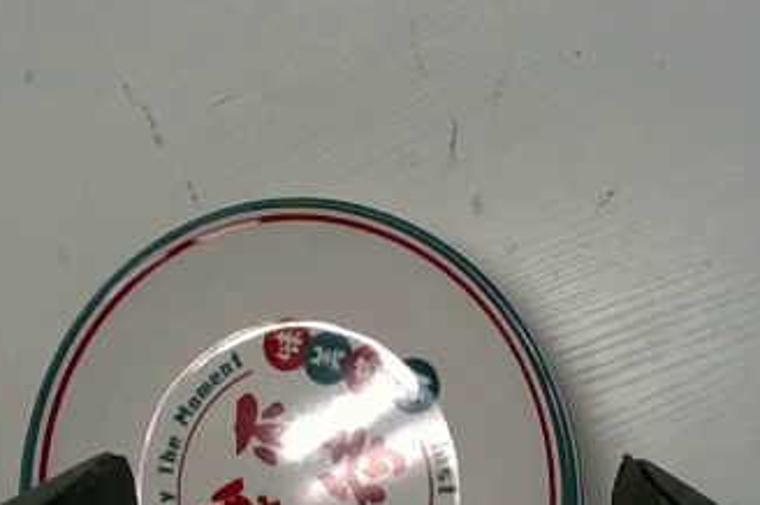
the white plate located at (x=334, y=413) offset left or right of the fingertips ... Left by 21 millimetres
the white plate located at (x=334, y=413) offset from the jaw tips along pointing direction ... 107 millimetres
